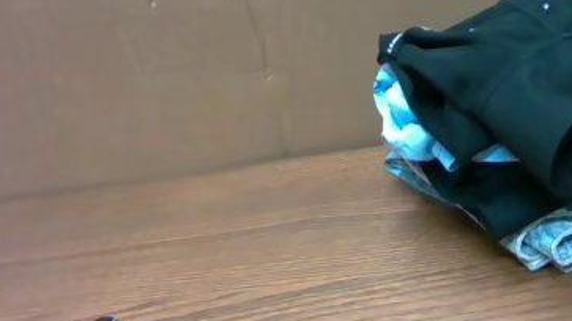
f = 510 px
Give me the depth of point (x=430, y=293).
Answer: 36.8 cm.
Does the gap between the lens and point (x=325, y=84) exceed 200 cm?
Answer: Nope.
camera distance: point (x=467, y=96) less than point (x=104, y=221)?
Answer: Yep.
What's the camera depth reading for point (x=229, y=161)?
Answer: 68.1 cm.
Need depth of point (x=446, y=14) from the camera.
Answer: 54.8 cm.
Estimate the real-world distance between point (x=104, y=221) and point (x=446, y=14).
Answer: 45.4 cm.
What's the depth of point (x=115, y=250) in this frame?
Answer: 55.0 cm.
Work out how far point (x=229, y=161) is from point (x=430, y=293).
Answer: 37.3 cm.
